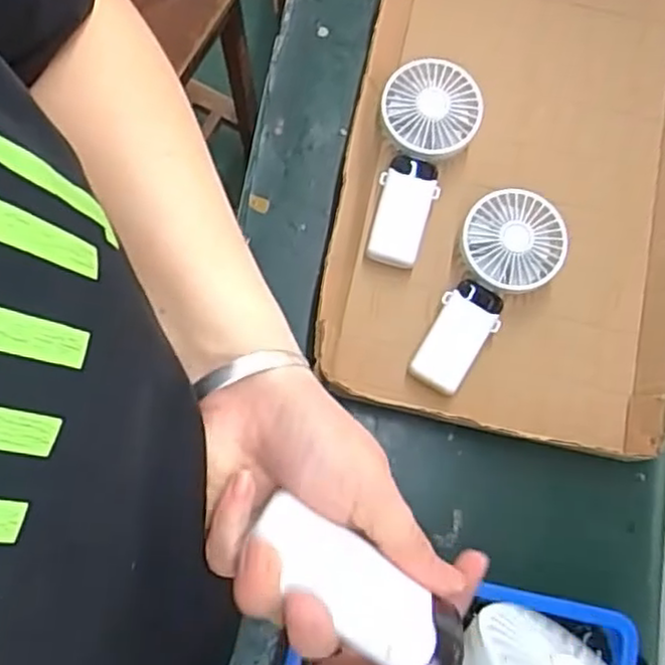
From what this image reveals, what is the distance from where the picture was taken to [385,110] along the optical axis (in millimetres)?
609

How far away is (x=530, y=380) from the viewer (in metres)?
0.607

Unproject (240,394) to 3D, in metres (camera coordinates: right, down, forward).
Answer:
(-0.038, 0.026, 0.292)

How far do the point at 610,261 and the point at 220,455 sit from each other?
0.454 meters

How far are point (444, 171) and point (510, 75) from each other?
127mm

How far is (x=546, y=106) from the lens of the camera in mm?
663

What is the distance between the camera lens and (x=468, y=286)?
591 millimetres

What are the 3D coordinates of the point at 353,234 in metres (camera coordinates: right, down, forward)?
(0.019, -0.087, 0.619)

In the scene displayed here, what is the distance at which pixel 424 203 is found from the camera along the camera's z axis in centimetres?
60.0

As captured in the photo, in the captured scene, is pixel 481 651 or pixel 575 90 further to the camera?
pixel 575 90

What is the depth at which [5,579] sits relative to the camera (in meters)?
0.191

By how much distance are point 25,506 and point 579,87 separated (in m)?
0.630

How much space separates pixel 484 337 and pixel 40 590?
0.443 m

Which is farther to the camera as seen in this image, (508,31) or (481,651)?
(508,31)

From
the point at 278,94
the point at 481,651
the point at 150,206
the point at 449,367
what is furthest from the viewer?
the point at 278,94

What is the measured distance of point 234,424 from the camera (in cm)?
29.1

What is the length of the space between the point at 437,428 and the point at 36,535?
428 mm

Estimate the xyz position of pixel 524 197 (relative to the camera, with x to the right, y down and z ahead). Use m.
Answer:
(0.165, -0.116, 0.596)

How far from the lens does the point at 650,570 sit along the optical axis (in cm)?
55.7

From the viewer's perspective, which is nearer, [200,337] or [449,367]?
[200,337]

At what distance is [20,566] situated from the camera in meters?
0.194

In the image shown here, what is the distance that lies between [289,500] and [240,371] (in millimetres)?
57

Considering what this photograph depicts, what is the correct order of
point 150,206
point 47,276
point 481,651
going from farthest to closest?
point 150,206 > point 481,651 > point 47,276
